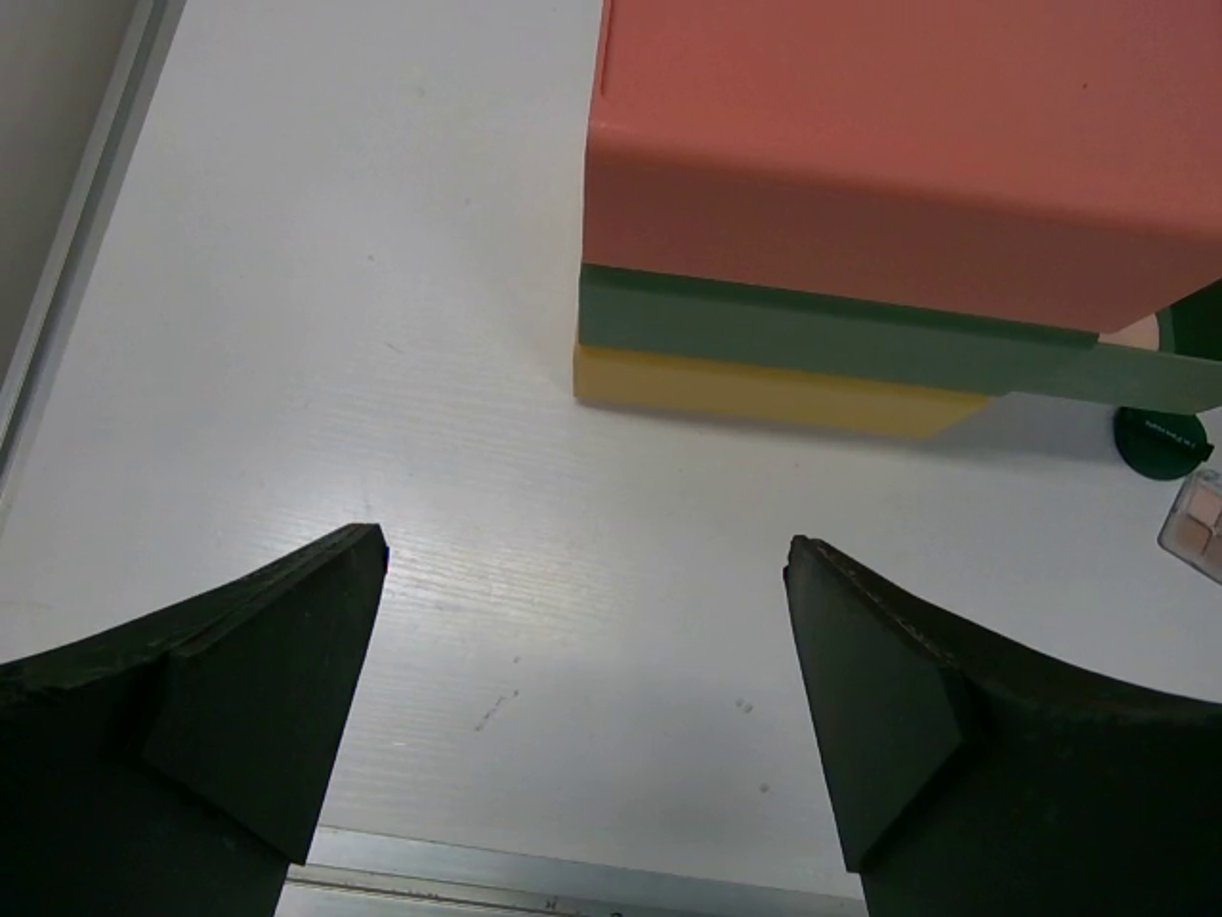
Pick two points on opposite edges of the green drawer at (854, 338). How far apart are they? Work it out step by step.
True span ≈ 19.6 cm
Edges: (581, 304), (1066, 366)
Span in the image = √((1066 − 581)² + (366 − 304)²) = 489 px
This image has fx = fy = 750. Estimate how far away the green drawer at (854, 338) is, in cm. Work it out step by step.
Distance from the camera = focal length × true span ÷ span in the image = 750 × 19.6 ÷ 489 = 30.1 cm
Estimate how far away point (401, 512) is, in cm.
39.2
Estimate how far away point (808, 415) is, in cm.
39.2
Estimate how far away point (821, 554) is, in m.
0.13
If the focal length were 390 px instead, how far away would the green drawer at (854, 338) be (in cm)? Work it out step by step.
Distance from the camera = focal length × true span ÷ span in the image = 390 × 19.6 ÷ 489 = 15.6 cm
